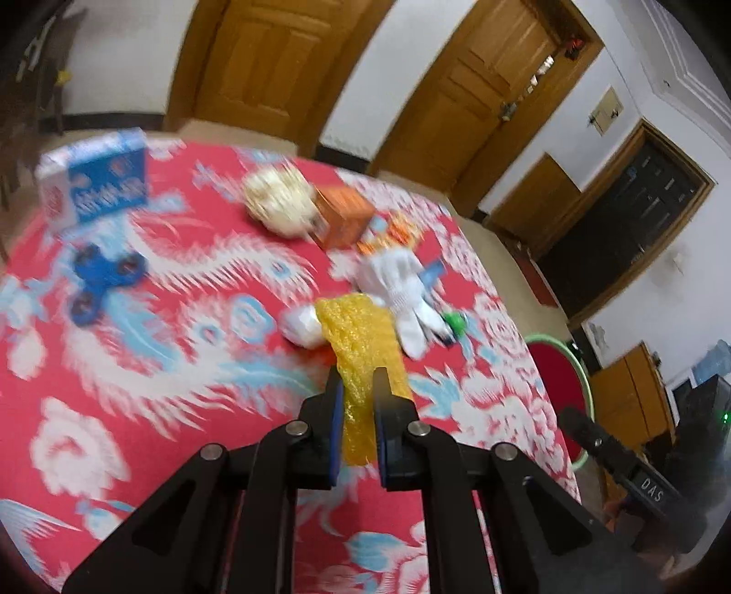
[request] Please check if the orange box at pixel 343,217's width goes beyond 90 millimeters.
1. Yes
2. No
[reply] 2
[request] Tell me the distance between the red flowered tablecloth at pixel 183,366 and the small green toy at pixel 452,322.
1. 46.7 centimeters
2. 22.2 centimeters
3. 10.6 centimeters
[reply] 2
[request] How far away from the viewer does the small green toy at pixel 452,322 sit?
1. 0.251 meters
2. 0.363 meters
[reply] 1
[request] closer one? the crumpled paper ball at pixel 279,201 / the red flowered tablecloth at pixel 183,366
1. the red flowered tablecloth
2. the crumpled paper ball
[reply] 1
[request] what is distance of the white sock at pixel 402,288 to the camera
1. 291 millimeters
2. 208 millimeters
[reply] 2
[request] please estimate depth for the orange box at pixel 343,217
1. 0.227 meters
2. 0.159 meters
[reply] 1
